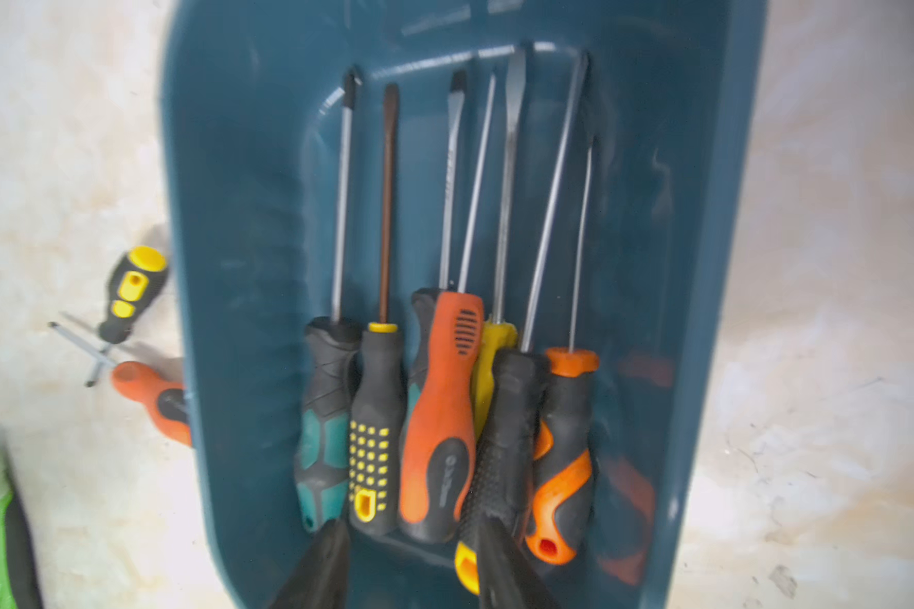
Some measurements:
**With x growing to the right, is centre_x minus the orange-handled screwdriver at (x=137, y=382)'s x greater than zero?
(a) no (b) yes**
(b) yes

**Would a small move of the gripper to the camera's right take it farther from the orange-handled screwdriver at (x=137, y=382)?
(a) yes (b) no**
(a) yes

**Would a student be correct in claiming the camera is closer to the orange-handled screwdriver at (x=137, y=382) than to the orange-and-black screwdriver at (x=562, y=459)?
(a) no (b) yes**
(a) no

